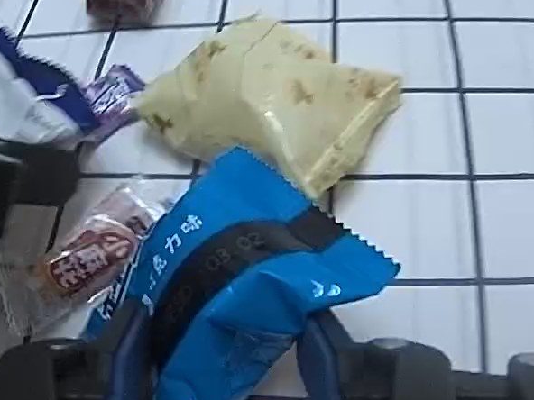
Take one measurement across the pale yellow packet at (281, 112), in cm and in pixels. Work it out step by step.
Actual span: about 7.1 cm
Endpoints: (176, 65), (367, 151)
Span in pixels = sqrt((367 - 176)^2 + (151 - 65)^2) = 209 px
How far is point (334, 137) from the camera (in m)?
0.21
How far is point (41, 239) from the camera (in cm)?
22.5
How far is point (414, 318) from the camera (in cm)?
19.3
